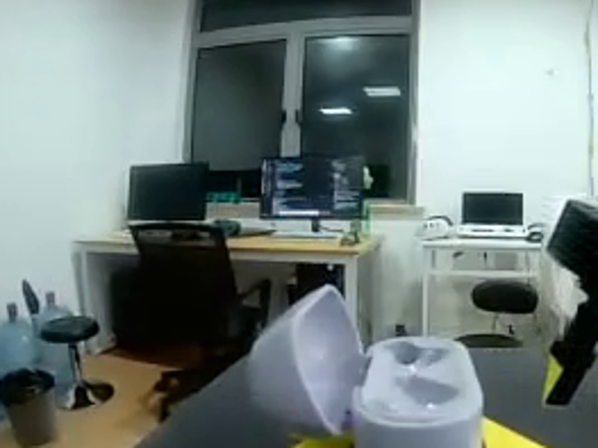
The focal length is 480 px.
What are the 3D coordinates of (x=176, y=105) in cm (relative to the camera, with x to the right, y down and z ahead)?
(-90.5, -83.1, 329.2)

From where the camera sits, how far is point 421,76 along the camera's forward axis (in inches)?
106.96

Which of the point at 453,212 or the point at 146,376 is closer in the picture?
the point at 146,376

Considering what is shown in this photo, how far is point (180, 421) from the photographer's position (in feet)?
1.444

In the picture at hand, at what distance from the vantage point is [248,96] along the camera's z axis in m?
3.202

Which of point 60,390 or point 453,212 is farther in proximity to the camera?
point 453,212

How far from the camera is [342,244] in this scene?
225.3 cm

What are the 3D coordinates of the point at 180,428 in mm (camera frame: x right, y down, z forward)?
(-123, 193, 427)

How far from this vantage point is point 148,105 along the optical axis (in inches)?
123.84

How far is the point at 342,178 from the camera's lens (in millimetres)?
2532

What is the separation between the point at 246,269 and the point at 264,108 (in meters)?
1.237

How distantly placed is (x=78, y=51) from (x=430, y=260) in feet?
7.715

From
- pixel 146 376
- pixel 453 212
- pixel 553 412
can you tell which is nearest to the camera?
pixel 553 412

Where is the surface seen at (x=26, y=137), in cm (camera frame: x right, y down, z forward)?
(-146.1, -44.7, 219.4)

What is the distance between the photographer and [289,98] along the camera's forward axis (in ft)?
10.163

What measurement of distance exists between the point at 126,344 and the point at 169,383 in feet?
2.747

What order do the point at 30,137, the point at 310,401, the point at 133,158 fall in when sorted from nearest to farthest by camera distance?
the point at 310,401 → the point at 30,137 → the point at 133,158

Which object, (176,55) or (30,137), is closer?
(30,137)

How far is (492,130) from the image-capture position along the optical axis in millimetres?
2584

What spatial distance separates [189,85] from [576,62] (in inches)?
101.54

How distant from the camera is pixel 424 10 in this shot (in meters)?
2.688

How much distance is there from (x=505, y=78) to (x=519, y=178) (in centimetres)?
61.1

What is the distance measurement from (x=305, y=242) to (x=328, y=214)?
0.862ft
